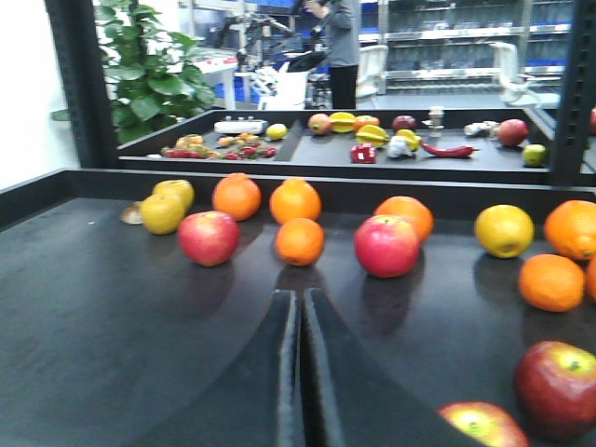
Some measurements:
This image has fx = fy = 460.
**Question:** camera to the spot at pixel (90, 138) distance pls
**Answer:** 1017 millimeters

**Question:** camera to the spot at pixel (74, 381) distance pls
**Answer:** 483 millimeters

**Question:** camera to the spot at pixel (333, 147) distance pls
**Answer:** 1394 millimeters

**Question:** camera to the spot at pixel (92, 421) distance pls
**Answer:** 434 millimeters

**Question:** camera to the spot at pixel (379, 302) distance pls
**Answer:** 593 millimeters

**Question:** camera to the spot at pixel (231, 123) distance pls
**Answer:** 1660 millimeters

